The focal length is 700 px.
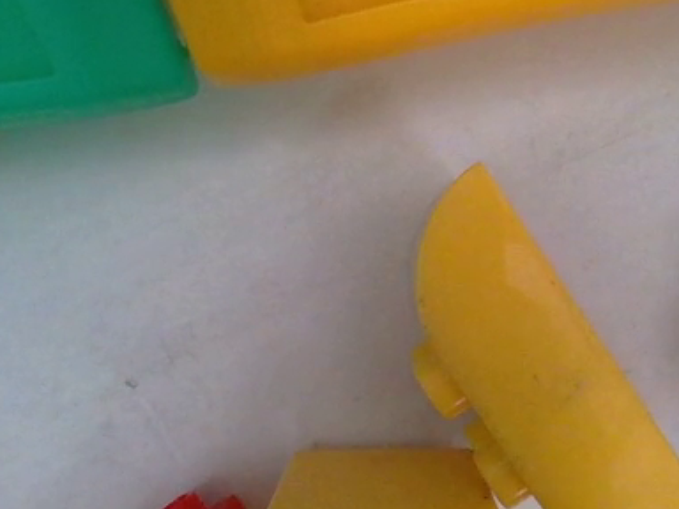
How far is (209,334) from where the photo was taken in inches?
4.96

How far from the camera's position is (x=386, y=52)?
9.4 cm

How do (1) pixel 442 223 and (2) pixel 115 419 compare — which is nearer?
(1) pixel 442 223

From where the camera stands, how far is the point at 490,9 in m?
0.089

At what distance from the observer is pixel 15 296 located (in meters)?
0.128

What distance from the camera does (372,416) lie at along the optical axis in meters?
0.124

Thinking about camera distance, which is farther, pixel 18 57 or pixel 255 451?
pixel 255 451

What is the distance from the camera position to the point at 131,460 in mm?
127

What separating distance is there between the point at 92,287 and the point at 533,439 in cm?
8.2

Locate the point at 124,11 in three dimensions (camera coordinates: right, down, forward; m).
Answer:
(-0.025, -0.029, 0.085)

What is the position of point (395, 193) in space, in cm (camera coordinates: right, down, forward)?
(1.0, -1.1, 12.3)

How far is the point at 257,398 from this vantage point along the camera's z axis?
12.6 cm

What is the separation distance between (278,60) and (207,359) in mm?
58

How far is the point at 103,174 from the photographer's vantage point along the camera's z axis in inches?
5.00

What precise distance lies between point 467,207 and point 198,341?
0.193ft

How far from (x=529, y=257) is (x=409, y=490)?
0.038 m
